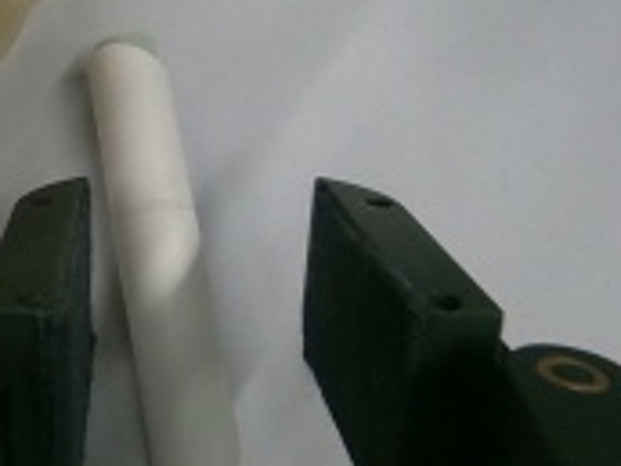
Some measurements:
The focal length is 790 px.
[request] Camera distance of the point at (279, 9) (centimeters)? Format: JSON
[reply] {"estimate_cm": 14.2}
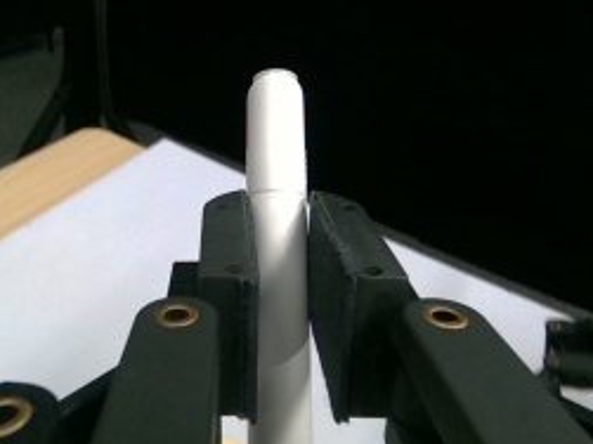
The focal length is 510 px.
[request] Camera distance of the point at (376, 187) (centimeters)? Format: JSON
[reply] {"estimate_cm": 78.3}
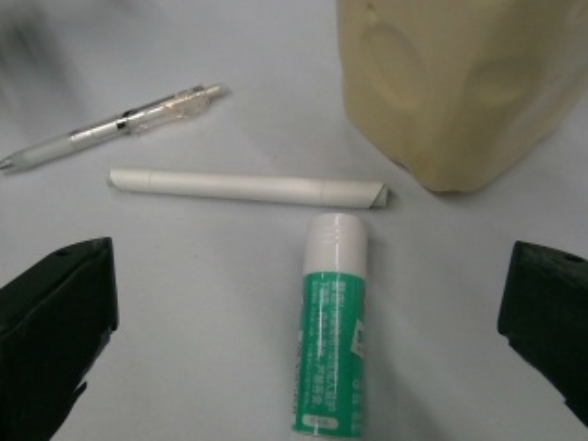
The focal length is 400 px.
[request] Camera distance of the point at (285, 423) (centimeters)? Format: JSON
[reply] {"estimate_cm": 15.6}
